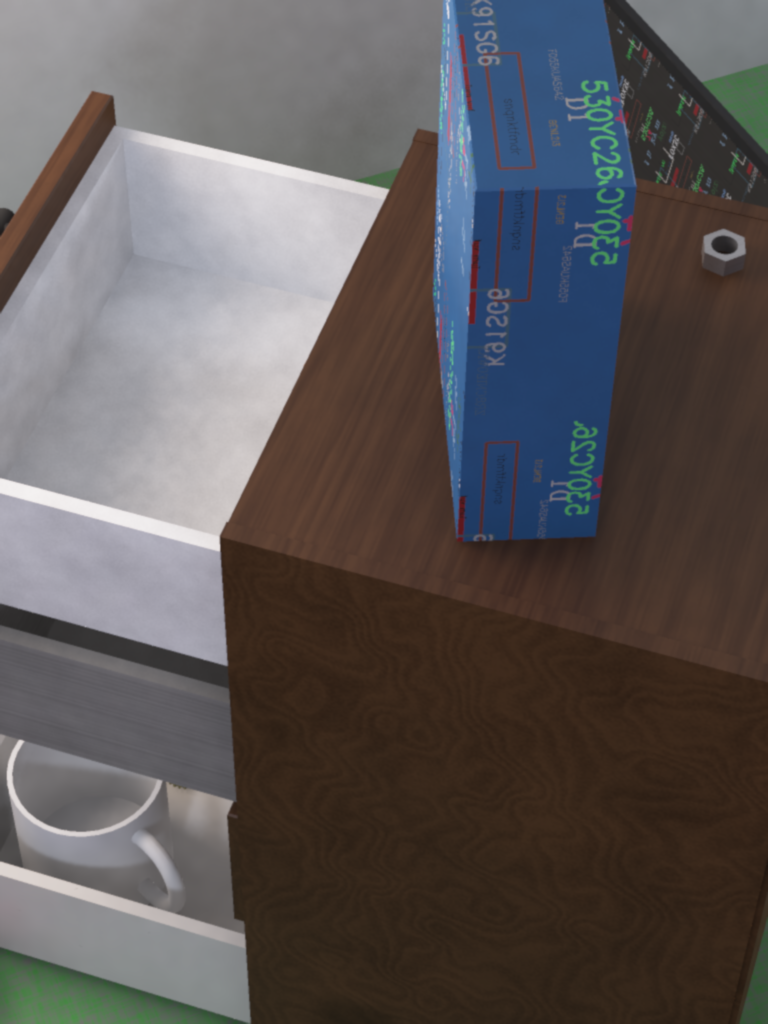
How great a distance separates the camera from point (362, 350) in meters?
1.139

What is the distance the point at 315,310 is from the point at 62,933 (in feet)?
1.294

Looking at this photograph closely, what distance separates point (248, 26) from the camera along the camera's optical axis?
1751mm

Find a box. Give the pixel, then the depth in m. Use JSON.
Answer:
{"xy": [529, 261], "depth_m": 0.939}

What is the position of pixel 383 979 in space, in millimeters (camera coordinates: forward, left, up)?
(1309, 0, -247)

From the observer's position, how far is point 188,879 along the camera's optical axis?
1.488 m

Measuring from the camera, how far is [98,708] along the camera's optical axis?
1.230 meters

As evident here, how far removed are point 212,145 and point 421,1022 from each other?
2.445ft

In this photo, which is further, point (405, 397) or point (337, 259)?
point (337, 259)

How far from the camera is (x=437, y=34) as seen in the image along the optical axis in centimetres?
183.0

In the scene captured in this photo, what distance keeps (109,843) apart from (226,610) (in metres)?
0.345

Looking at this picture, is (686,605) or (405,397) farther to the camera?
(405,397)

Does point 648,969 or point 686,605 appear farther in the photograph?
point 648,969

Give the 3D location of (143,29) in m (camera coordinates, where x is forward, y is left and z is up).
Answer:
(1.714, 0.166, 0.334)

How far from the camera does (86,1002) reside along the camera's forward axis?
1.448 metres

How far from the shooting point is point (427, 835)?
1.190 meters

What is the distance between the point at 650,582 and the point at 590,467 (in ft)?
0.194

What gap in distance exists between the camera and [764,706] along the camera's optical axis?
3.385ft
